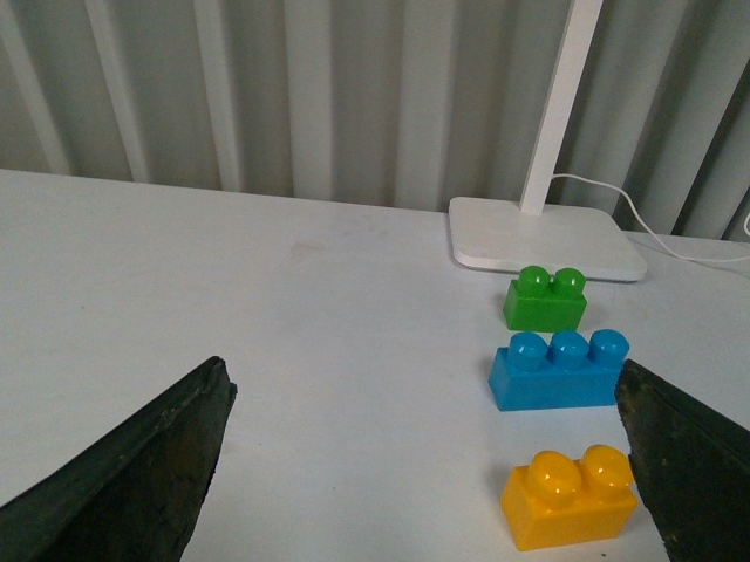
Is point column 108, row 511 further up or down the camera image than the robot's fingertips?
down
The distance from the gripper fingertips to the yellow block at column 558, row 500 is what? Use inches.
7.2 inches
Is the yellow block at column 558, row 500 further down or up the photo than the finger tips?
down
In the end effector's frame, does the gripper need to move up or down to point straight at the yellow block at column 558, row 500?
down
